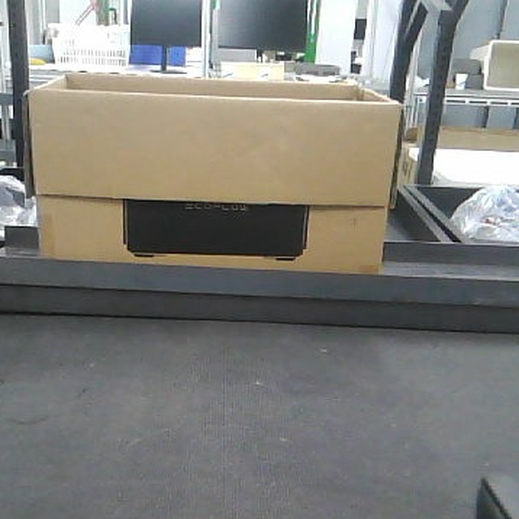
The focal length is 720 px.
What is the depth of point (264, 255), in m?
0.97
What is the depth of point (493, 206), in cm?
169.3
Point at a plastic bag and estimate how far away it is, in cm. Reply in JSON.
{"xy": [496, 215], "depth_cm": 167.4}
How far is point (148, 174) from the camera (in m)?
0.91
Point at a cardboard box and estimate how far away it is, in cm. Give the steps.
Location: (161, 171)
Opposite edges: (34, 165), (390, 180)
Size in the image = √((390 − 34)² + (180 − 165)²) = 356 px
Actual size ≈ 45.2 cm
Distance from the camera = focal length × actual size ÷ size in the image = 720 × 45.2 ÷ 356 = 91.4 cm
